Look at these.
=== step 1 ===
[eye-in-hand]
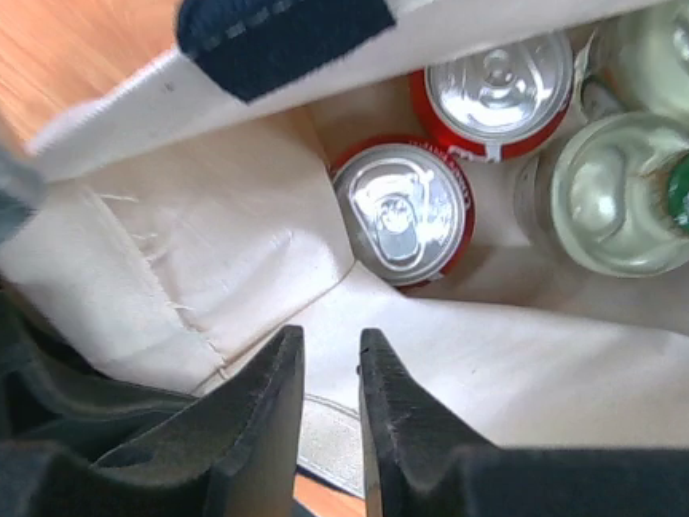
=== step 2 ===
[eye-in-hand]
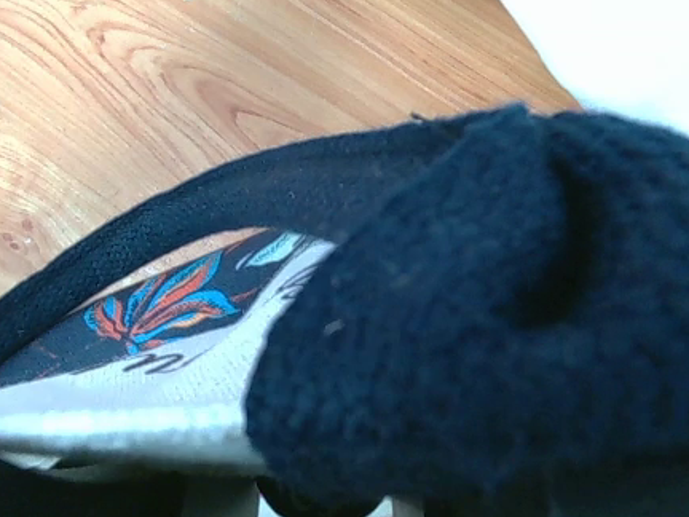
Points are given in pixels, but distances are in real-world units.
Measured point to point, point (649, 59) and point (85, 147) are 0.24m apart.
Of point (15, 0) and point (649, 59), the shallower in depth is point (649, 59).
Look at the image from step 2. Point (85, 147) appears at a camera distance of 0.29m.
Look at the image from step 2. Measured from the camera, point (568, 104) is 0.28m away.
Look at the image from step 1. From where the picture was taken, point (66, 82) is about 0.36m away.
